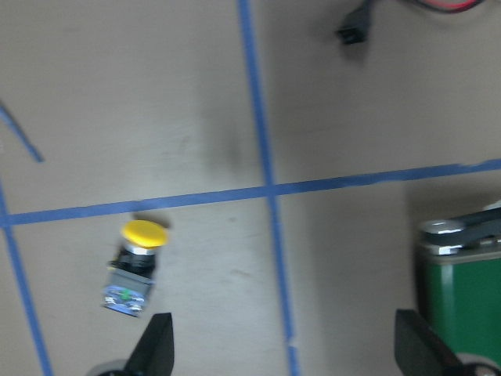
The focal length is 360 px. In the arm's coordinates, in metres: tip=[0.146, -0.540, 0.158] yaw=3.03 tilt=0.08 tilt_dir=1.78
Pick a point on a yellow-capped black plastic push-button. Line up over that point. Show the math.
Yellow-capped black plastic push-button: at (135, 267)
Where the gripper would land: (261, 217)
Gap right in the picture ≈ -0.115 m
Gap up in the picture ≈ -0.043 m
Picture right, in the arm's axes = (cos(yaw), sin(yaw)) = (cos(3.03), sin(3.03)) = (-0.994, 0.111)
Picture up, in the arm's axes = (-sin(yaw), cos(yaw)) = (-0.111, -0.994)
Move = gap right · picture right + gap up · picture up = -0.115 · (-0.994, 0.111) + (-0.043) · (-0.111, -0.994) = (0.119, 0.030) m
Target = tip + move = (0.146, -0.540) + (0.119, 0.030) = (0.265, -0.510) m
Length of the move = √(0.119² + 0.030²) = 0.123 m
Lined up already (within 0.02 m)? 0.123 ≥ 0.02, so no
